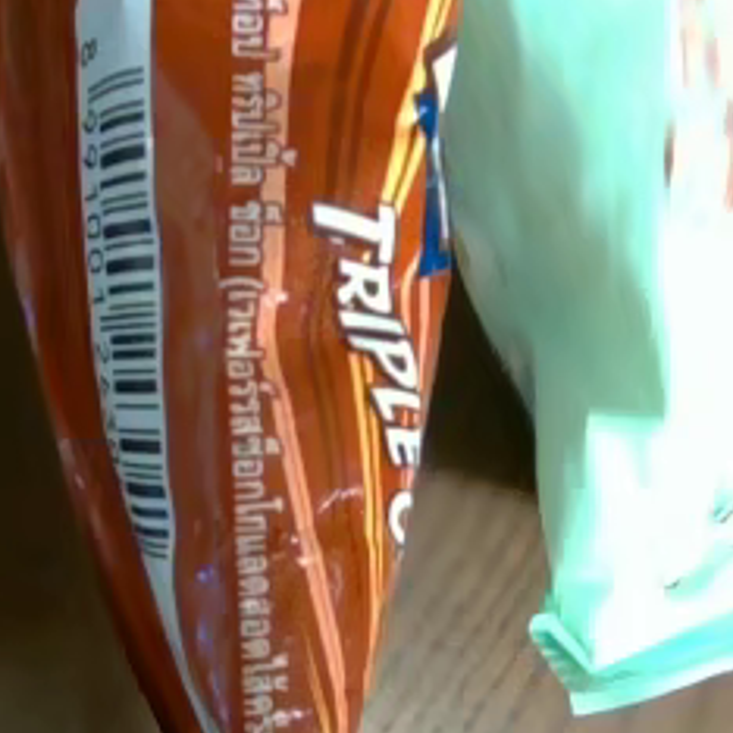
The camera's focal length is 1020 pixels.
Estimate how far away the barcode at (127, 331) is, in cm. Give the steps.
Actual size ≈ 3.2 cm
Edges: (112, 74), (141, 552)
Size in pixels = √((141 - 112)² + (552 - 74)²) = 479 px
Distance from the camera = focal length × actual size / size in pixels = 1020 × 3.2 / 479 = 6.8 cm
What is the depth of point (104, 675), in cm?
12.4
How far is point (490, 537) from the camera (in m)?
0.141
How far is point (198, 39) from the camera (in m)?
0.065
